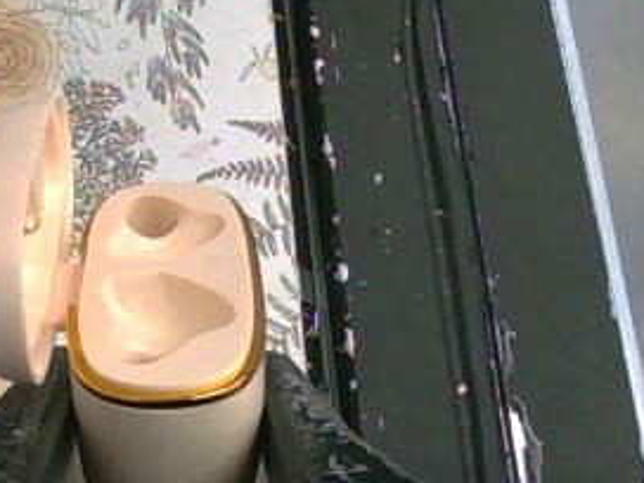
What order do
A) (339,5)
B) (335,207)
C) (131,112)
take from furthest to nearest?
1. (339,5)
2. (335,207)
3. (131,112)

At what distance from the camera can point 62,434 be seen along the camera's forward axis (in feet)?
0.357

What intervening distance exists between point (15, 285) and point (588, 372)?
33.6 cm

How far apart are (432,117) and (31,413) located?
32.5cm

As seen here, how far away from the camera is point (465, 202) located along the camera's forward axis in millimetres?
413

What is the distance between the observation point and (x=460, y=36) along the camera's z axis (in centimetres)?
43.9

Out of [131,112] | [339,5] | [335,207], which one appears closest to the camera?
[131,112]

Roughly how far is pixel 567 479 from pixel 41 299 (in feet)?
1.027

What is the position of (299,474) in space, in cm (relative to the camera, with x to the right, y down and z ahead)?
(-0.2, 2.2, 9.7)

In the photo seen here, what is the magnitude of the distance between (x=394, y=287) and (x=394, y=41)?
0.106 m

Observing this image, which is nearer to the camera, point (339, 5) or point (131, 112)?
point (131, 112)

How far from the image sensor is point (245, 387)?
110mm

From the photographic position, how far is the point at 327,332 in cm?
36.8

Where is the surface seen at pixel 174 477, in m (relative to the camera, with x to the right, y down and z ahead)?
(-0.016, 0.026, 0.110)

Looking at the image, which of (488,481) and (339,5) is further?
(339,5)

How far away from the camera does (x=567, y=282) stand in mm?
419

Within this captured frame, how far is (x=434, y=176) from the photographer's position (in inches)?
16.19

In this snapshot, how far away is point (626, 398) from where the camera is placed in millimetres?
413

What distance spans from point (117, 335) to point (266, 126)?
276 mm

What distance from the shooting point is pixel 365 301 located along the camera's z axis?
380 mm

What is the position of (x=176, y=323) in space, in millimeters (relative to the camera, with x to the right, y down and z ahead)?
(-17, 10, 120)

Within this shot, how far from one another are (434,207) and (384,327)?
0.057 meters
